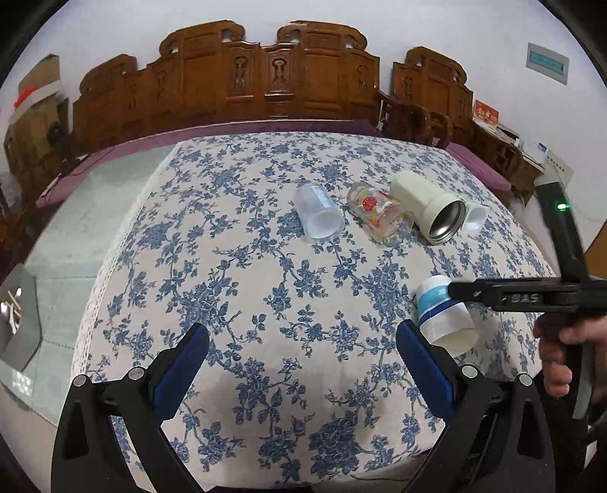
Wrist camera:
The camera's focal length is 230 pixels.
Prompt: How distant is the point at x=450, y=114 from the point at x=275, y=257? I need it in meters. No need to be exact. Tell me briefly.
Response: The distance from the point at x=275, y=257 to the point at x=450, y=114 is 1.73 m.

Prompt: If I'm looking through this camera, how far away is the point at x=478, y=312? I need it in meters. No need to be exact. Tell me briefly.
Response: From where the picture was taken, the point at x=478, y=312 is about 0.27 m away.

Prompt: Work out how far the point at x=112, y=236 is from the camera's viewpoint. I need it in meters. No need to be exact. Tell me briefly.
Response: From the lens, the point at x=112, y=236 is about 0.33 m away.

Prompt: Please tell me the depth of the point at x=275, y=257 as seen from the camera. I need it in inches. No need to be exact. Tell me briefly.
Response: The point at x=275, y=257 has a depth from the camera of 13 in.

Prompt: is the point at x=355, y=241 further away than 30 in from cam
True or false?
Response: false

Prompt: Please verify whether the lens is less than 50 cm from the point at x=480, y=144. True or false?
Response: false

